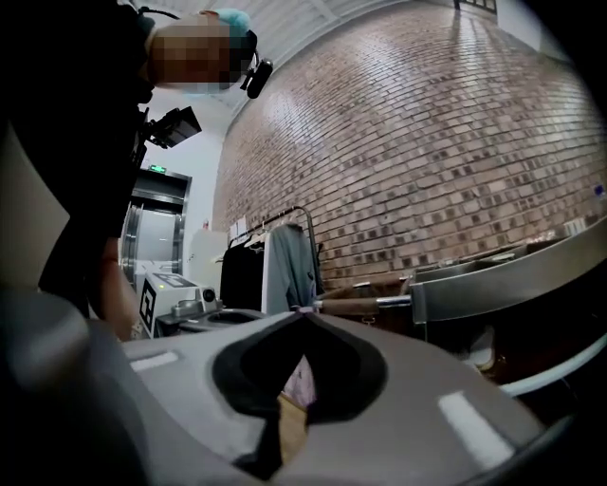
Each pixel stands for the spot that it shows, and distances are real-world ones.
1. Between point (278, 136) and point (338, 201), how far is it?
1207 millimetres
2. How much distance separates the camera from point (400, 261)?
635 millimetres
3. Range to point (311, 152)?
1068 millimetres
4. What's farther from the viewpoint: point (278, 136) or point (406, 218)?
Point (278, 136)
